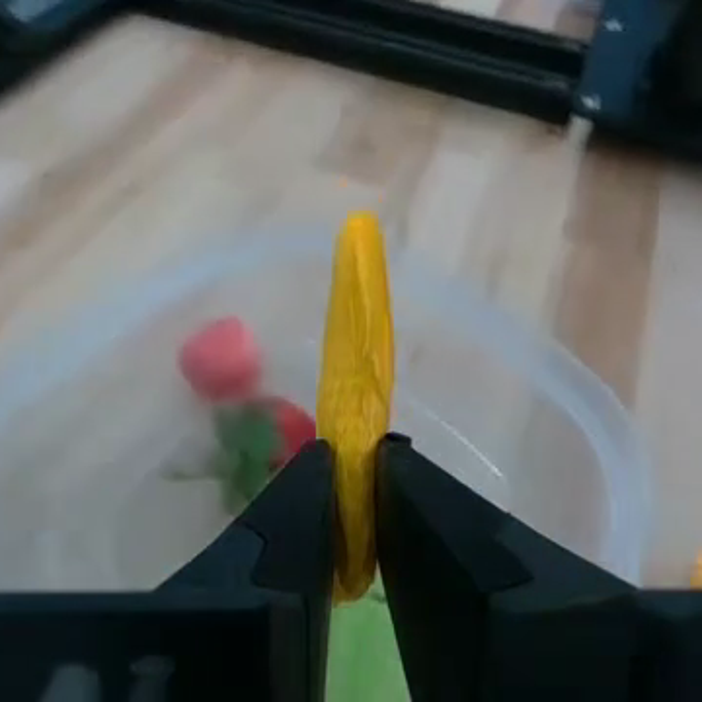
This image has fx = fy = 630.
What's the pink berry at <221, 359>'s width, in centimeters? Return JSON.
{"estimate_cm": 2.7}
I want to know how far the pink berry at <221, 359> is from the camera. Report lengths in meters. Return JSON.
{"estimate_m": 0.218}
